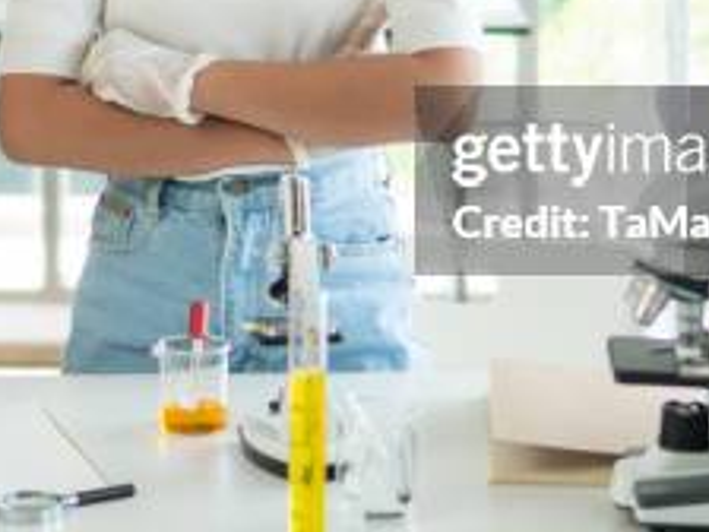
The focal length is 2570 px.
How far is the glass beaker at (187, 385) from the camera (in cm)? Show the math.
Opposite edges: (184, 335), (184, 436)
Actual span ~ 8.8 cm
Span in the image = 436 - 335 = 101 px
Distance from the camera = focal length * actual span / span in the image = 2570 * 8.8 / 101 = 223.9 cm
